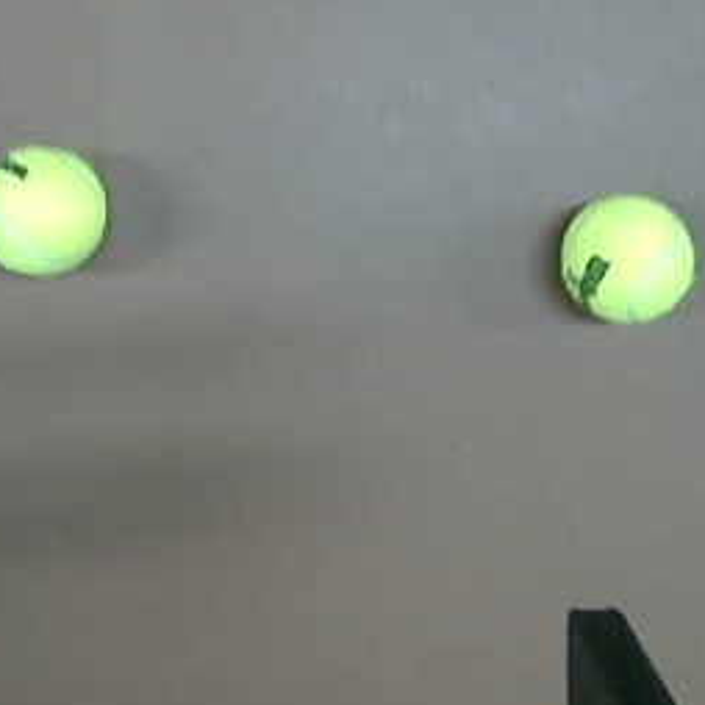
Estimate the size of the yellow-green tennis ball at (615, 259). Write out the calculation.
True span: about 6.7 cm
Opposite edges: (562, 259), (695, 259)
Span in pixels = 695 - 562 = 133 px
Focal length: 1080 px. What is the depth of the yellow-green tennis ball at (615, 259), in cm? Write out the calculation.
Distance from the camera = focal length * true span / span in pixels = 1080 * 6.7 / 133 = 54.4 cm
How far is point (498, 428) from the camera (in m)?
0.606
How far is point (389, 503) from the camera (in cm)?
60.7
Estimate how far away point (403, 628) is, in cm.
61.1
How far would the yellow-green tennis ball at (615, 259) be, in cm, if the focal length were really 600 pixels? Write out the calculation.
Distance from the camera = focal length * true span / span in pixels = 600 * 6.7 / 133 = 30.2 cm
